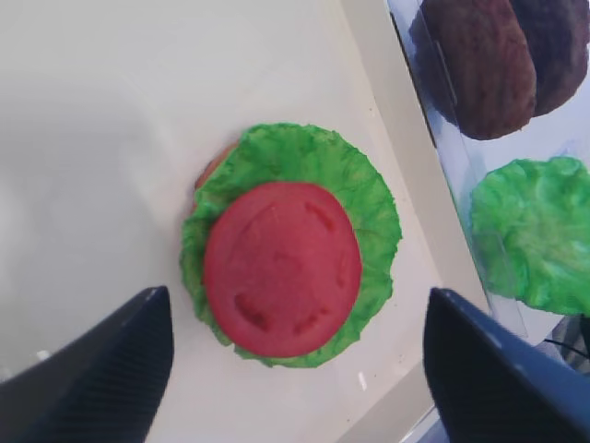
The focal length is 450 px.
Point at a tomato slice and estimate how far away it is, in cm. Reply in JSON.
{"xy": [283, 267], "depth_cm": 17.6}
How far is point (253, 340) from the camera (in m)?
0.175
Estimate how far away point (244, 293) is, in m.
0.172
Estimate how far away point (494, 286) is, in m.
0.310
